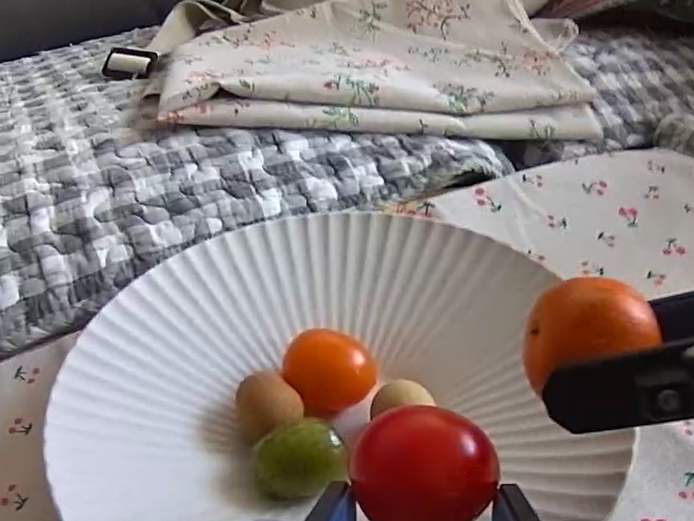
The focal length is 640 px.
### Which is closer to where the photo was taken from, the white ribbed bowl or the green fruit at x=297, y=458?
That would be the green fruit.

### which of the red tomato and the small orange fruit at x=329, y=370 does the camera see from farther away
The small orange fruit, it's more distant.

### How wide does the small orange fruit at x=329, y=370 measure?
It's about 32 mm across.

